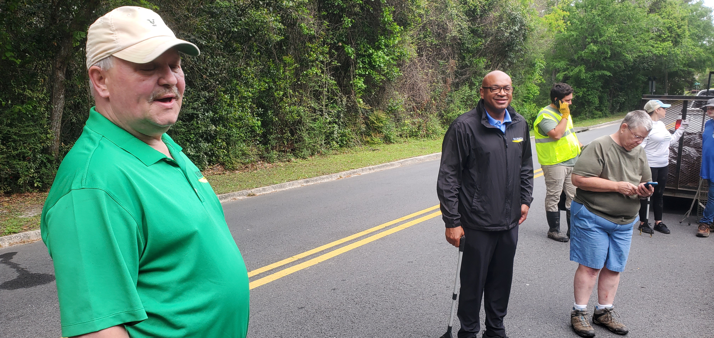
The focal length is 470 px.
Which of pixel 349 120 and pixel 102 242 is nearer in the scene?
pixel 102 242

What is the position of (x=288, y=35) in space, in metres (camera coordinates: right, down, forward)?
(-2.17, -4.20, 14.66)

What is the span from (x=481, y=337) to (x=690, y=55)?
51.4 m

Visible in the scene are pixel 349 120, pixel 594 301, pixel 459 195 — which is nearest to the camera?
pixel 459 195

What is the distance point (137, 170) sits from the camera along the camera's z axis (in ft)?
4.53

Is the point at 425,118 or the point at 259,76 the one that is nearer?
the point at 259,76

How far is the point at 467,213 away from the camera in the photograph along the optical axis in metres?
3.62

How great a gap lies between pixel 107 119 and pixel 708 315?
5.17 meters

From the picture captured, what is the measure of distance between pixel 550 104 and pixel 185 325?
611cm

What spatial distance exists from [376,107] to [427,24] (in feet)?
18.8

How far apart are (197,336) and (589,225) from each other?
142 inches

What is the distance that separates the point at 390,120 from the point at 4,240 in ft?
48.6

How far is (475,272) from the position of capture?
361 cm

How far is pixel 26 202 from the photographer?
29.8ft

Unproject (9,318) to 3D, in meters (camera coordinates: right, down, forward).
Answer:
(-3.08, 1.33, 4.13)

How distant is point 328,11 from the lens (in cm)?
1611

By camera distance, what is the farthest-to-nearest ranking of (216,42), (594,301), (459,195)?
(216,42), (594,301), (459,195)

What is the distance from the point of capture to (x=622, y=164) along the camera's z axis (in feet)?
13.3

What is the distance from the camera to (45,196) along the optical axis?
9562 mm

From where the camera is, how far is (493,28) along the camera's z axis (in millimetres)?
25016

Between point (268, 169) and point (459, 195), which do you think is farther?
point (268, 169)

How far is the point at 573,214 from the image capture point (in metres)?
4.33

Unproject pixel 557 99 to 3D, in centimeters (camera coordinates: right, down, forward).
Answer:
(269, -93, 623)
